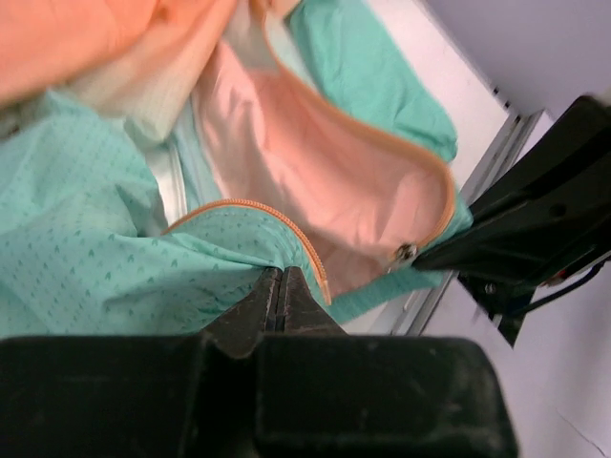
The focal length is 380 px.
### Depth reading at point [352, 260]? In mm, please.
Approximately 257 millimeters.

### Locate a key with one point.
Not in the image.

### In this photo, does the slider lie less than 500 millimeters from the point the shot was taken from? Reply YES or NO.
YES.

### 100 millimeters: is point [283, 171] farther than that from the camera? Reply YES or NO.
YES.

